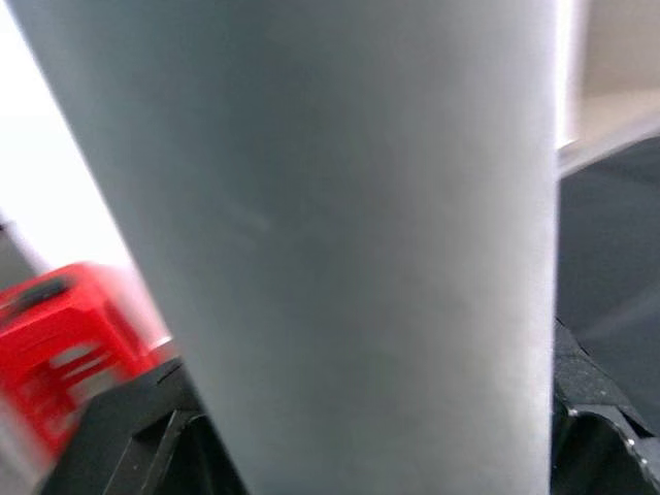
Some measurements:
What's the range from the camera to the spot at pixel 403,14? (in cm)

3.7 cm

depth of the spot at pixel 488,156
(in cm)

4.2 cm

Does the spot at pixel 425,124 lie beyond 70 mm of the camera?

no

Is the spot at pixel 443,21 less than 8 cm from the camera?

yes

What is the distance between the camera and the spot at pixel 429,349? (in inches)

1.9 in

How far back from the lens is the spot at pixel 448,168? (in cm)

4.1 cm

